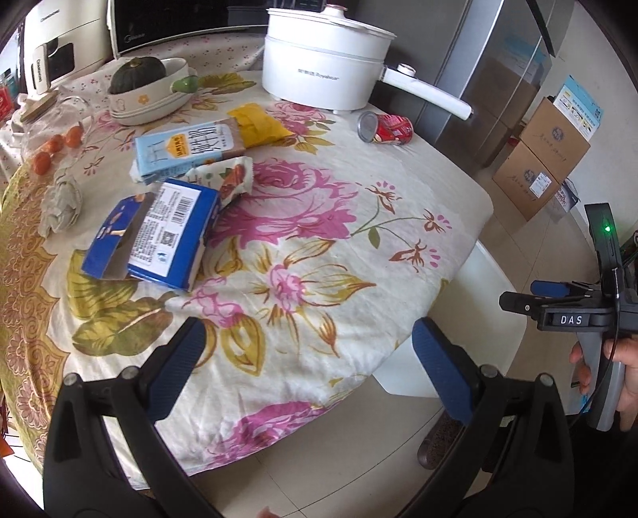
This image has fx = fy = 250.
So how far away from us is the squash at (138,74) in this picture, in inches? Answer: about 9.2in
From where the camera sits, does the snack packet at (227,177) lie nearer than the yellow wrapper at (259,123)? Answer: yes
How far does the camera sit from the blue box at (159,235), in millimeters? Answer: about 174mm
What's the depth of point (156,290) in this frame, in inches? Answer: about 7.1in
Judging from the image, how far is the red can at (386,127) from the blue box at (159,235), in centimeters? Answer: about 34.6cm
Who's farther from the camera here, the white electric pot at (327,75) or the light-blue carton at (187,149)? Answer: the white electric pot
